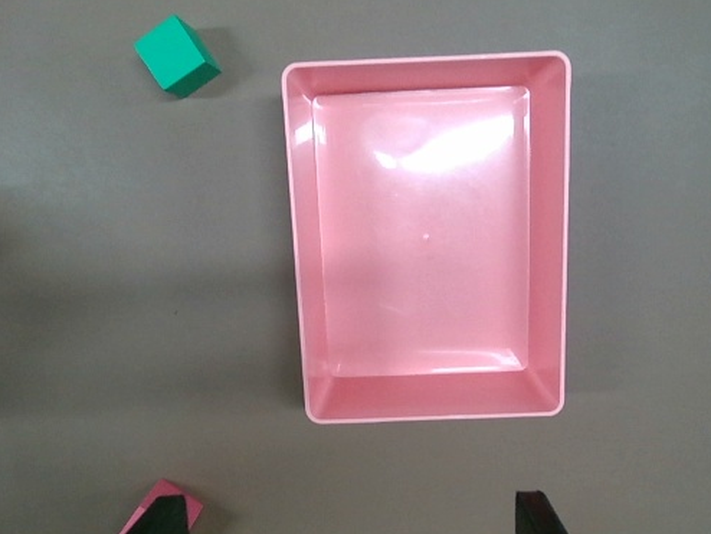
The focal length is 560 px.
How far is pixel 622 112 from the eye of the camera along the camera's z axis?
0.554m

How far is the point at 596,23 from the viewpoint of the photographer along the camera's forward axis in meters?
0.544

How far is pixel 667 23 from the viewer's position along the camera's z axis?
1.768 feet

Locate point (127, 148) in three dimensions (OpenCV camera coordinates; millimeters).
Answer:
(-236, -122, 600)

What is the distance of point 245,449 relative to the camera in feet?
2.103

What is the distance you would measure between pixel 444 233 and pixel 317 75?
0.203 metres

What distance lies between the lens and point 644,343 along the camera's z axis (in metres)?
0.586

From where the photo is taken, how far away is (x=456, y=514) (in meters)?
0.633

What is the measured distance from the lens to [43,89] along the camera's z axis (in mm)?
597

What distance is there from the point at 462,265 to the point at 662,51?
29.0cm

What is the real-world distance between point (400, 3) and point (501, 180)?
0.658 feet

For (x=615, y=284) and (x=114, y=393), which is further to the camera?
(x=114, y=393)

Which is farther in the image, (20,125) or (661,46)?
(20,125)

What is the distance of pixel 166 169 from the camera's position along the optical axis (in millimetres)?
600

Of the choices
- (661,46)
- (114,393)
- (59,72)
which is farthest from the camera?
(114,393)

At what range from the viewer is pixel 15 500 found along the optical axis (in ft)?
2.207

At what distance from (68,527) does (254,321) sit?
352 millimetres

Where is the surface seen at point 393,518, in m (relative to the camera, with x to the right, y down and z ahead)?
(0.045, 0.298, 0.640)

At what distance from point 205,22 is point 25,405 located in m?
0.471

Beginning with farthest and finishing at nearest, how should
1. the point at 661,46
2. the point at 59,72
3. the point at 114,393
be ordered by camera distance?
the point at 114,393
the point at 59,72
the point at 661,46

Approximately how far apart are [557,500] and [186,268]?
0.498 meters

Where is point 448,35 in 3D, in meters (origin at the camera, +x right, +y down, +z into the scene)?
(0.093, -0.229, 0.558)

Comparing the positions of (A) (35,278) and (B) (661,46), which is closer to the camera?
(B) (661,46)
